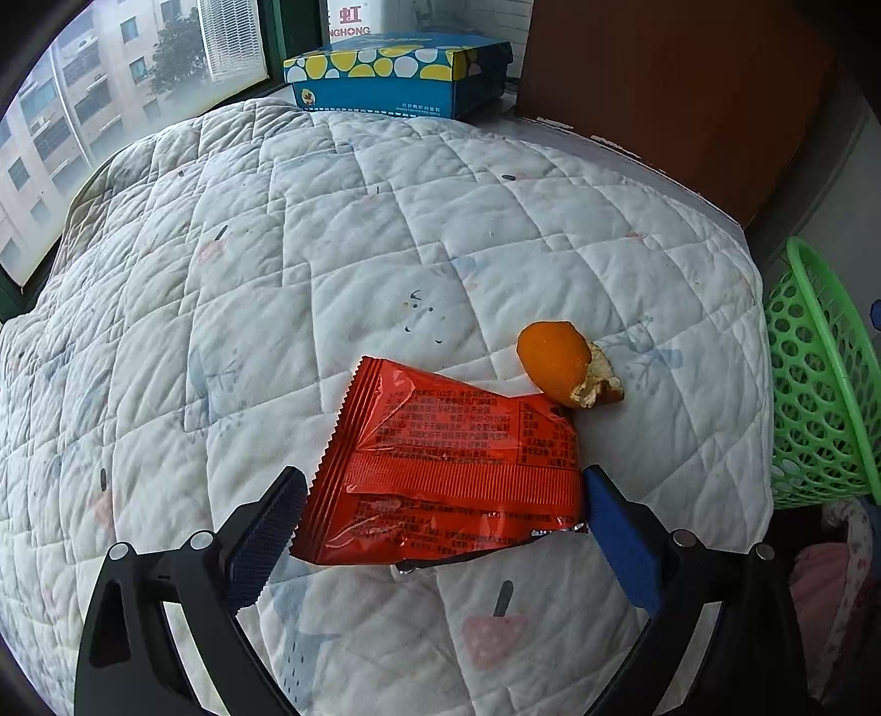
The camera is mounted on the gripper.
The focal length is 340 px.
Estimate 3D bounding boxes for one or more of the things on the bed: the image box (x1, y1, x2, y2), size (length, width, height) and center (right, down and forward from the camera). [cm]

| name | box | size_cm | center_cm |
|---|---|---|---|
| orange peel | [516, 322, 624, 408] | [4.5, 2.8, 3.3] | [4.7, 0.8, 12.9] |

